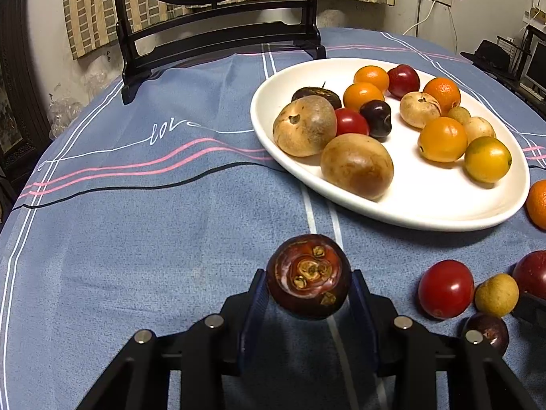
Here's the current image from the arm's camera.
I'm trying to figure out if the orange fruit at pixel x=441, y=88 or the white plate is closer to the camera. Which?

the white plate

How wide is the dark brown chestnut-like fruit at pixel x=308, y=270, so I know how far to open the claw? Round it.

approximately 0.04 metres

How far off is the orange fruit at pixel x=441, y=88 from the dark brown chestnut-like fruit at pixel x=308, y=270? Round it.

approximately 0.23 metres

